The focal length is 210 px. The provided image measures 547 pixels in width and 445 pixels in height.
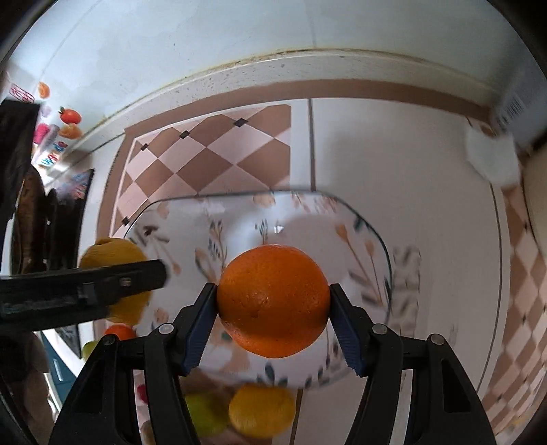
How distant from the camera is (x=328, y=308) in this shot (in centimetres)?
9.9

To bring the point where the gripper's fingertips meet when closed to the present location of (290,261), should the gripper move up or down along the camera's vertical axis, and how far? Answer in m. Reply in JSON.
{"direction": "up", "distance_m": 0.023}

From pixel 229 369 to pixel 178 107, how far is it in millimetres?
344

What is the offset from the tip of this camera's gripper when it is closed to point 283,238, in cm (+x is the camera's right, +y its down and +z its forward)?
(0.9, -3.2, 5.1)

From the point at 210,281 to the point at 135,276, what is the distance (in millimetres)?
96

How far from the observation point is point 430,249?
0.153 metres

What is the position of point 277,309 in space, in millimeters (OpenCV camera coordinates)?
(3, 34, 88)

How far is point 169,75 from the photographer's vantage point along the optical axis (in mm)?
207

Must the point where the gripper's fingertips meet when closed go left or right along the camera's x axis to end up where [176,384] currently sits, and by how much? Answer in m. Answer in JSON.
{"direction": "left", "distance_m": 0.030}

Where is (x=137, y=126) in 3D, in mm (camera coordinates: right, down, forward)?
(-236, -185, 281)

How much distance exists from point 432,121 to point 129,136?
46.3 cm

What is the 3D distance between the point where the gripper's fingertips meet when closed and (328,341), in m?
0.074

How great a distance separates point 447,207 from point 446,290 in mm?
81

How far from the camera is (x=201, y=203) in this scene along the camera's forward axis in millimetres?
187

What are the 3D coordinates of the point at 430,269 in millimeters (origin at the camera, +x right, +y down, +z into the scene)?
(144, 34, 150)

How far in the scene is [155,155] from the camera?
0.832ft

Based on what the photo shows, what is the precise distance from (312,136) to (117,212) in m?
0.289

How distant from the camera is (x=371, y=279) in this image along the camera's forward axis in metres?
0.146

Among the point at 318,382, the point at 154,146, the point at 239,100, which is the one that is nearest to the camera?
the point at 318,382

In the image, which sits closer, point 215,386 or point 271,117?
point 215,386

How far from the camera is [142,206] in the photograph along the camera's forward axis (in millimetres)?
241

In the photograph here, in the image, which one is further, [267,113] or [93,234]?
[93,234]

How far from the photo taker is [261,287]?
9.1cm

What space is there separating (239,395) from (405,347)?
0.465ft

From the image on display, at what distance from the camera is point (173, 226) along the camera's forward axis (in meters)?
0.207

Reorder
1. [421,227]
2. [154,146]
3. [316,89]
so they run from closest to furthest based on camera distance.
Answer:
[421,227] < [316,89] < [154,146]

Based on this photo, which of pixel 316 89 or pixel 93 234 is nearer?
pixel 316 89
